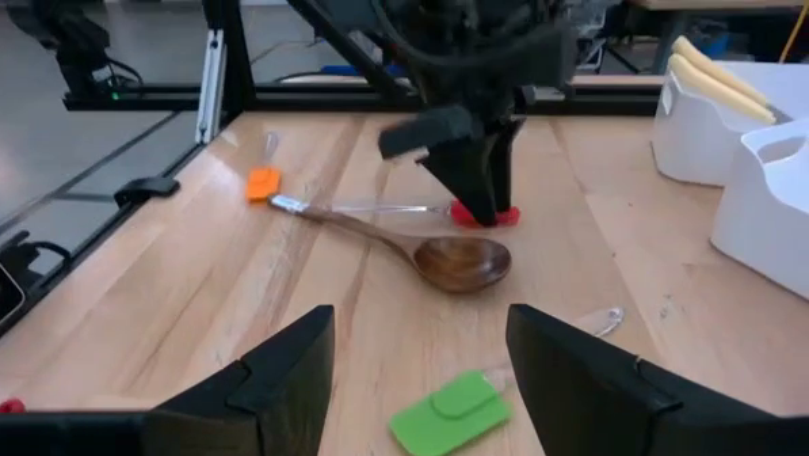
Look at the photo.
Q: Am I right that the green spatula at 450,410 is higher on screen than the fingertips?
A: no
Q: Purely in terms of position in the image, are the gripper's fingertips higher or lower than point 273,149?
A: lower
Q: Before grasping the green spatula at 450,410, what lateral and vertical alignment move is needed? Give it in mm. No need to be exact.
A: right 27, down 101
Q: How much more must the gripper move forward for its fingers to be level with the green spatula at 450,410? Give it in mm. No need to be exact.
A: 85
